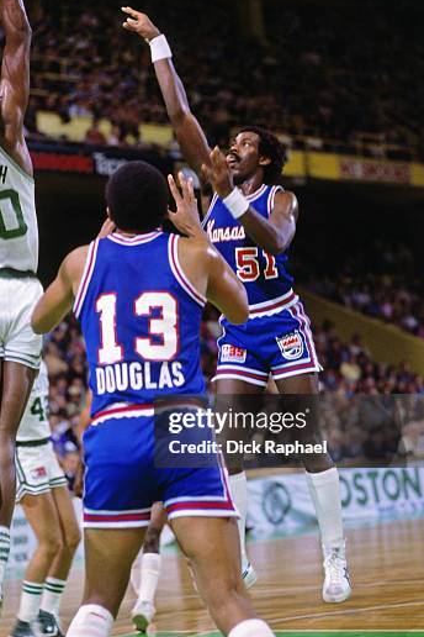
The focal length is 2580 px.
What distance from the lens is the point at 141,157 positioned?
36895mm

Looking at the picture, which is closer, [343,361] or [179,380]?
[179,380]

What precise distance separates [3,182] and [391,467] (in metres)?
21.2

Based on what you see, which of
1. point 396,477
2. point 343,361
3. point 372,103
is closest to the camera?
point 396,477

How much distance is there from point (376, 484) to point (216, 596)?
83.8 feet

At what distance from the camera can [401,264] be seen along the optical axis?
5046cm

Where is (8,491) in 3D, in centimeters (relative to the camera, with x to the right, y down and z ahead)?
(-95, 81, 1201)

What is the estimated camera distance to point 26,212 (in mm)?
12747

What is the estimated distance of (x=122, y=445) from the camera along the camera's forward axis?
362 inches

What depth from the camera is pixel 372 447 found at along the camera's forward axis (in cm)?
2726

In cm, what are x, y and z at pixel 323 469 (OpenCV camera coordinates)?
(66, 89, 1523)

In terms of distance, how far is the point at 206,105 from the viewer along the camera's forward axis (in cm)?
4251

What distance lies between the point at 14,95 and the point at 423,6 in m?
42.0

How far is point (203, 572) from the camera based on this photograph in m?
8.96

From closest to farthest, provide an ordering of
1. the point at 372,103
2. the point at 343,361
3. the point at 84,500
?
the point at 84,500
the point at 343,361
the point at 372,103

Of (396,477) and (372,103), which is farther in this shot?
(372,103)

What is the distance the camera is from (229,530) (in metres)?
9.11

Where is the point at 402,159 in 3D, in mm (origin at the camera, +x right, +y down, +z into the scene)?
(3479, -2894, 47079)

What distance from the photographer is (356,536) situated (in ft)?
92.2

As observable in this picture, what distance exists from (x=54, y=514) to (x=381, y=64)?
37.3 m

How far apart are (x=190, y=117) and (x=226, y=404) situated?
183 cm

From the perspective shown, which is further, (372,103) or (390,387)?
(372,103)

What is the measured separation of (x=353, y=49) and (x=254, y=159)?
117ft
